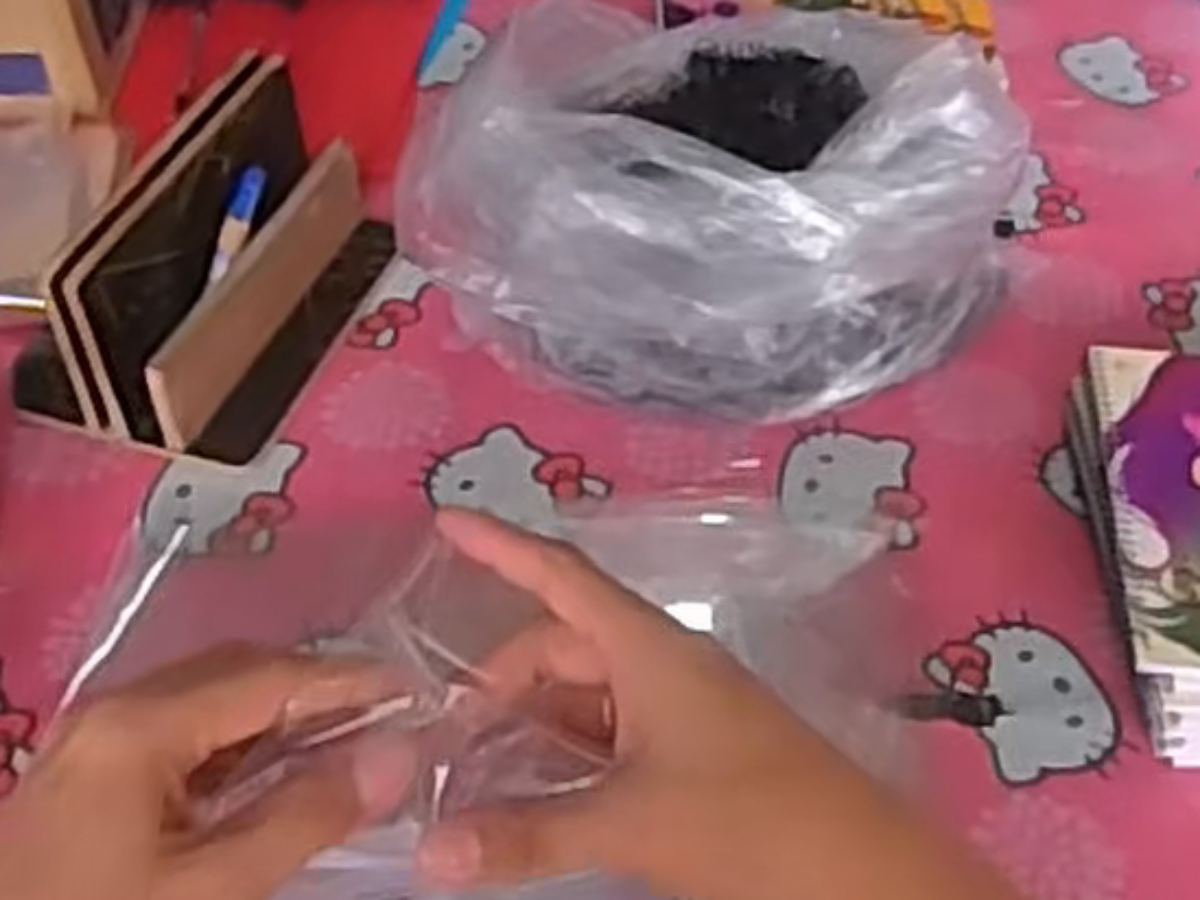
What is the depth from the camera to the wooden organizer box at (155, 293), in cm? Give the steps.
Edge pixels: (277, 57), (36, 418)
Actual size parallel to the image plane ≈ 23.3 cm
Size in pixels = √((277 − 36)² + (418 − 57)²) = 434 px
Focal length ≈ 1560 px
Depth = focal length × actual size ÷ size in pixels = 1560 × 23.3 ÷ 434 = 83.8 cm
